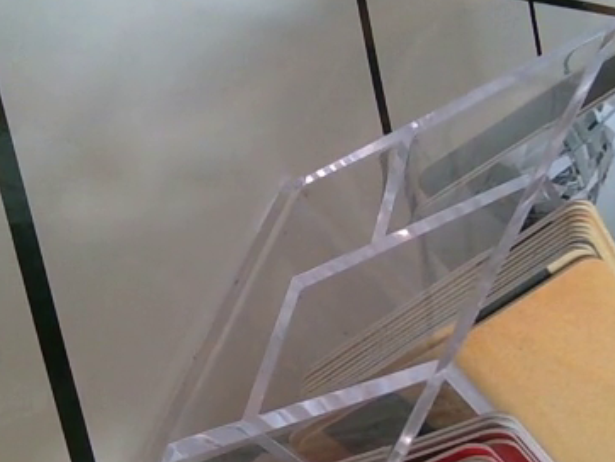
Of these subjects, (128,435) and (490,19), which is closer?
(128,435)

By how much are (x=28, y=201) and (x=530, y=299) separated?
3.06 inches

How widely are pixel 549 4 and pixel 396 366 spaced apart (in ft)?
0.653

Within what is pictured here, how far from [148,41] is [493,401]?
0.087 metres

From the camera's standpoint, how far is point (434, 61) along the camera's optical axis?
0.195m

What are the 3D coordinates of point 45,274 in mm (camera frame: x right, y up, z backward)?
(-41, -7, -103)

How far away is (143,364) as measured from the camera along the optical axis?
0.113 metres

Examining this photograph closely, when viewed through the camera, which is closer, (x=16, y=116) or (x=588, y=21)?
(x=16, y=116)

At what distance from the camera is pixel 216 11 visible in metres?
0.138

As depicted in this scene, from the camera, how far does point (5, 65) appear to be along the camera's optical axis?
104 millimetres

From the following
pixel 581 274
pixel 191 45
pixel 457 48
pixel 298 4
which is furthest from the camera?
pixel 457 48

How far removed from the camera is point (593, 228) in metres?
0.102

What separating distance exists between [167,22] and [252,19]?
0.023 meters

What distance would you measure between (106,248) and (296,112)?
5.7 centimetres

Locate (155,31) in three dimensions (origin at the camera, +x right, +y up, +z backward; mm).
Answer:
(-28, 36, -126)

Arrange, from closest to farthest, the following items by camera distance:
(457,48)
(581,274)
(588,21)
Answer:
(581,274), (457,48), (588,21)

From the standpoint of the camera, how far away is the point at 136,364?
11.2 centimetres

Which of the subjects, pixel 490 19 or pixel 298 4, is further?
pixel 490 19

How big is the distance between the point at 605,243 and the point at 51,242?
0.085 m

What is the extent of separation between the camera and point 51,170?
107 millimetres

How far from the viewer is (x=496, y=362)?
0.349ft

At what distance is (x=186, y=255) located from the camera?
0.123m

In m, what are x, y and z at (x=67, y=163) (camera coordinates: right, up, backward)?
(-0.039, 0.011, -0.109)
